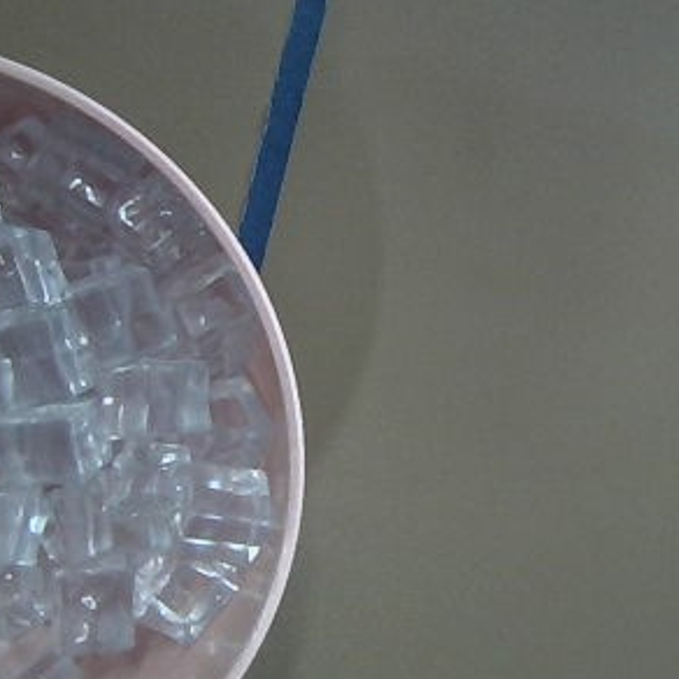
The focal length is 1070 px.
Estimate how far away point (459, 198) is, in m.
0.35
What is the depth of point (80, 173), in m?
0.28
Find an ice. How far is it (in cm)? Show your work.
Pixel: (154, 398)
Edges: (101, 402), (208, 397)
Size in the image = √((208 − 101)² + (402 − 397)²) = 107 px
Real size ≈ 3.0 cm
Depth = focal length × real size ÷ size in the image = 1070 × 3.0 ÷ 107 = 30.0 cm
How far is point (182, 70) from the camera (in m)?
0.34
